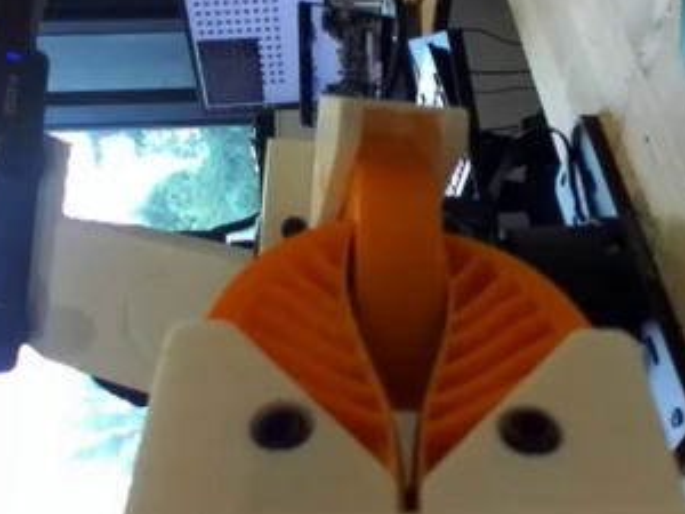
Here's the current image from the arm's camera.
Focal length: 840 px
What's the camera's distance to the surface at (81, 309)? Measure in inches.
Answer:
11.6
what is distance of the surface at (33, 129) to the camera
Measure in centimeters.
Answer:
27.8
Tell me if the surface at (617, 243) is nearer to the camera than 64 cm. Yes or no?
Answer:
Yes
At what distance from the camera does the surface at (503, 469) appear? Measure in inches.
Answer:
3.2
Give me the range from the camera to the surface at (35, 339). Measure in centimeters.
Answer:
29.9
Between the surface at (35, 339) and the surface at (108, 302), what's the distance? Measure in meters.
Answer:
0.031
